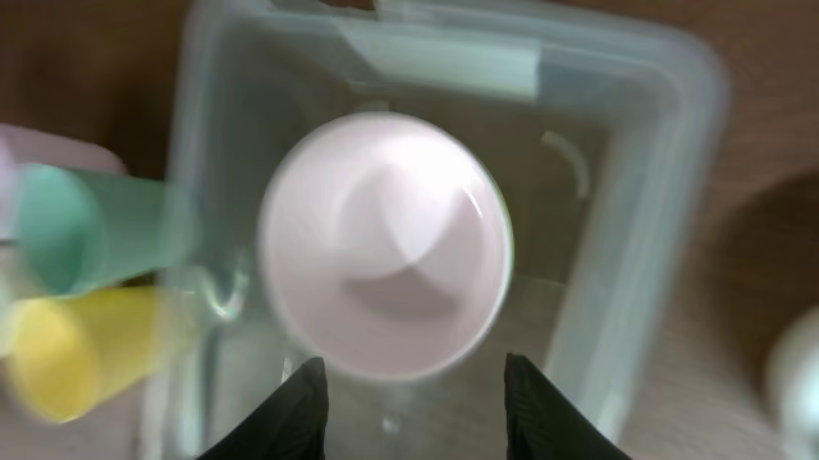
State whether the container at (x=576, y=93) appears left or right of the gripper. right
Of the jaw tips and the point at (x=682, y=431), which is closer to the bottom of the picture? the point at (x=682, y=431)
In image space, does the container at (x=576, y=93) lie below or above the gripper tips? above
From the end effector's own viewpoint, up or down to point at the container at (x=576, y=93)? up
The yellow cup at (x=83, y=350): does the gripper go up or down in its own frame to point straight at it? down
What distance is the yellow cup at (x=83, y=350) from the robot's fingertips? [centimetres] 24.1
